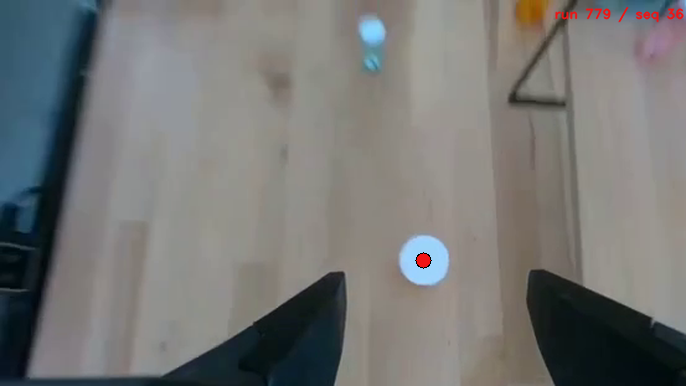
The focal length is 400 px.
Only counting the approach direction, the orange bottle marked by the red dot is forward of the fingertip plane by 0.238 m.
